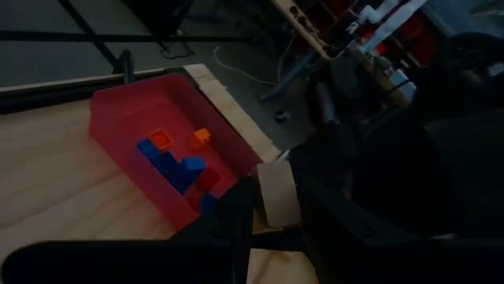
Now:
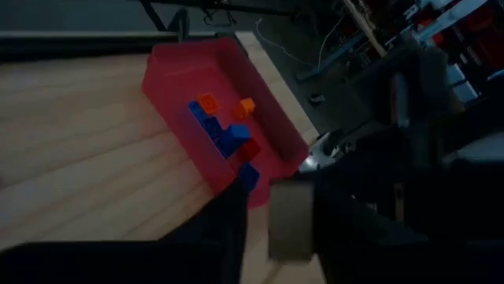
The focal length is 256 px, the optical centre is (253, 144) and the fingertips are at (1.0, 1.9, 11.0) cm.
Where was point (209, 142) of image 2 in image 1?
[162, 179]
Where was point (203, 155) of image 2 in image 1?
[158, 192]
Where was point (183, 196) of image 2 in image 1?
[141, 236]
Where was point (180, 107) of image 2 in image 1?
[129, 148]
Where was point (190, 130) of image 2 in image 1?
[142, 169]
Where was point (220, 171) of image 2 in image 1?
[178, 207]
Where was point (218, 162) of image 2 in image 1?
[174, 198]
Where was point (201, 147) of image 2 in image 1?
[154, 185]
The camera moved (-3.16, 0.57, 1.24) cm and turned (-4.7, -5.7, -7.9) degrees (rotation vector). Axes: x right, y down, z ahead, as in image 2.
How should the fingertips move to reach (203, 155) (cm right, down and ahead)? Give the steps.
Match in image 1: (158, 192)
Lens distortion: small
Corrected for the turn = (158, 192) rotated by (4.7, 5.7, 7.9) degrees = (183, 158)
Disparity in x = 183 - 203 = -20 px
Pixels from centre = 183 - 253 = -70 px
Depth = (focal length · move right - pixels from centre · move ahead) / disparity = (256 · (-3.16) - (-70) · 1.24) / (-20) = (-808.96 - (-86.8)) / (-20) = -722.16 / (-20) = 36.1 cm
Right of the camera = (x - centre x) · depth / focal length = (203 - 253) · 36.1 / 256 = -7.1 cm
Down from the camera = (y - centre y) · depth / focal length = (155 - 144) · 36.1 / 256 = 1.6 cm
Offset = (right, down, depth) - fingertips = (-7.1, 1.6, 36.1) - (1.0, 1.9, 11.0) = (-8.1, -0.3, 25.1) cm
Is that point where the fingertips would close? no
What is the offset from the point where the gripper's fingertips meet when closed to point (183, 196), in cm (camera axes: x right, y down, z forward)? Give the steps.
Match in image 1: (141, 236)
Lens distortion: small
Corrected for the turn = (141, 236) rotated by (4.7, 5.7, 7.9) degrees = (163, 197)
Disparity in x = 163 - 183 = -20 px
Pixels from centre = 163 - 253 = -90 px
Depth = (focal length · move right - pixels from centre · move ahead) / disparity = (256 · (-3.16) - (-90) · 1.24) / (-20) = (-808.96 - (-111.6)) / (-20) = -697.36 / (-20) = 34.9 cm
Right of the camera ≈ -9.7 cm
Down from the camera ≈ 7.1 cm
Offset = (right, down, depth) - fingertips = (-9.7, 7.1, 34.9) - (1.0, 1.9, 11.0) = (-10.7, 5.2, 23.9) cm
Is that point where the fingertips would close? no
